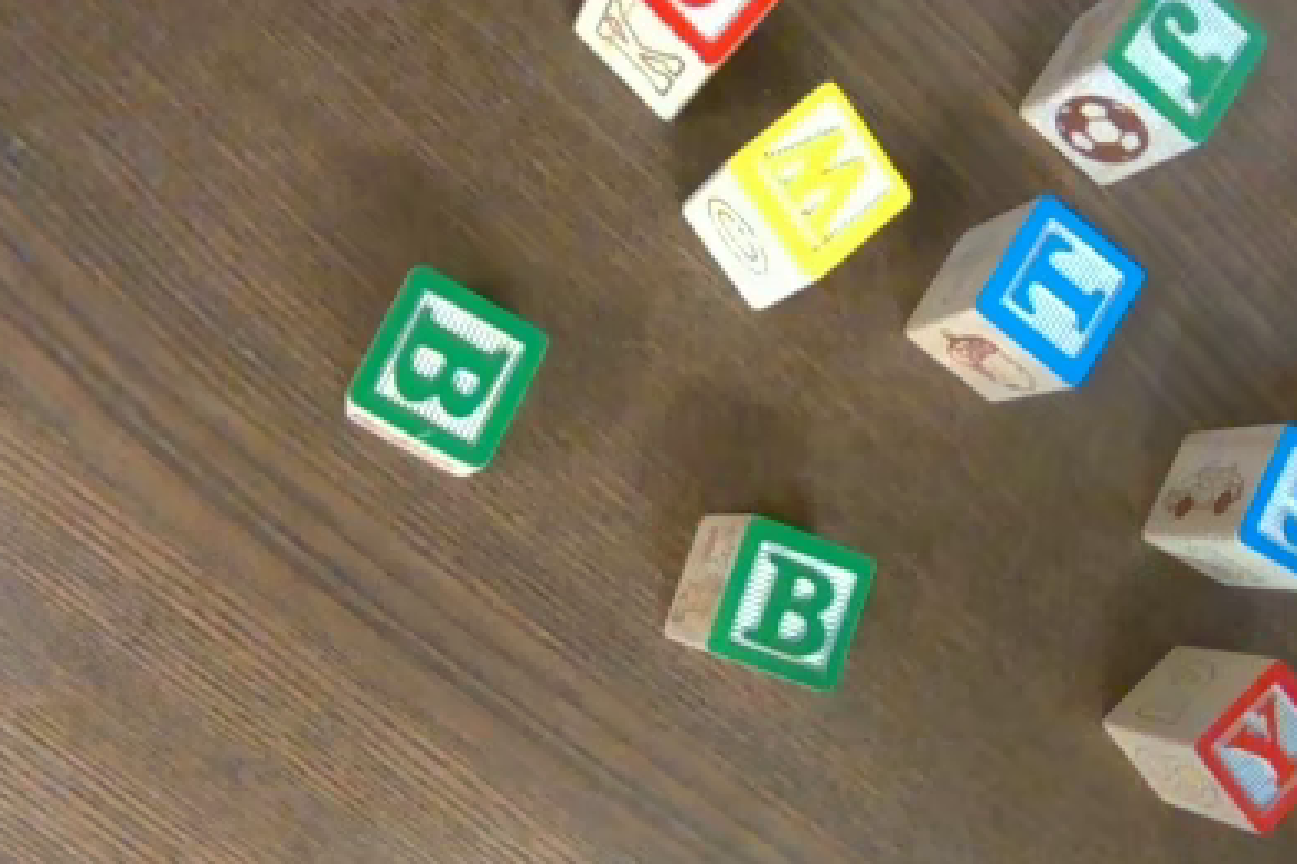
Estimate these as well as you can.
If you traced a finger across the picture starting from its left side, would it hit the blue-lettered cube seen at (1262, 514) after the block seen at (805, 193)? Answer: yes
If the blue-lettered cube seen at (1262, 514)'s image x-coordinate (increasing rightward) were mistakenly reported using the block seen at (805, 193)'s, would the value be too large or too small? Answer: too small
